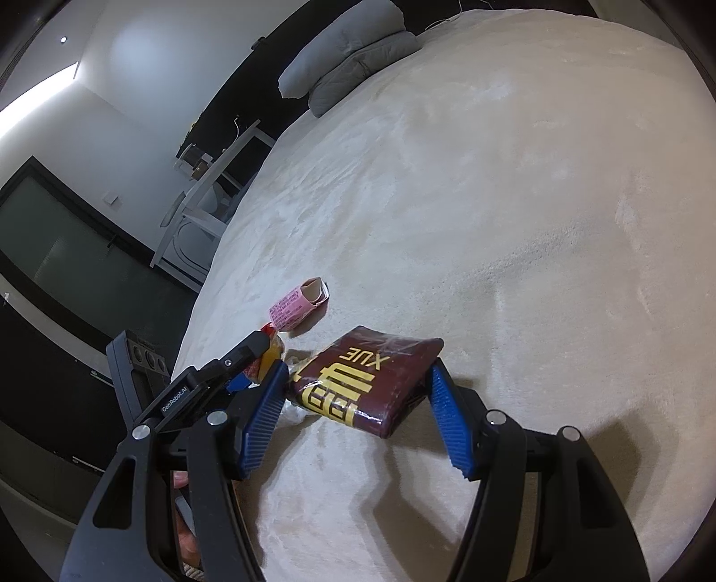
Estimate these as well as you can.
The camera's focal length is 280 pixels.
Measure the straight-line distance from the spot at pixel (x=294, y=421) to the pink carton at (x=296, y=309). (Unit: cm) Use a full sentence.
The distance of the spot at pixel (x=294, y=421) from the pink carton at (x=296, y=309) is about 10.1 centimetres.
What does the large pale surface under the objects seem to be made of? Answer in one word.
Fabric
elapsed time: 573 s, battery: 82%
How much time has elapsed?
573 s
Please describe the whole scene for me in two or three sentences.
The view is a tilted, wide-angle shot of a room with a large pale fabric-covered surface that looks like a bed, with grey pillows stacked at the far end. In the foreground, a gripper holds a shiny packet, and a small pink item lies nearby. On the left there are white walls, a dark-framed door and a white piece of furniture.
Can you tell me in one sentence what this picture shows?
A black gripper with blue pads holds a maroon packet with yellow lettering above a pale, soft-looking surface.
